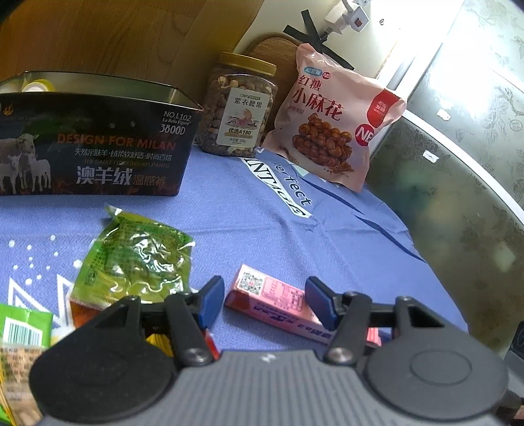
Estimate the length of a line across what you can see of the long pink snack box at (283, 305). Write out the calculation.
Real size ≈ 2.8 cm
Endpoints: (275, 326), (292, 286)
Size in pixels = √((292 − 275)² + (326 − 286)²) = 43 px
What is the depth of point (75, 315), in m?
0.090
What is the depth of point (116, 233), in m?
0.134
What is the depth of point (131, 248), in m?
0.127
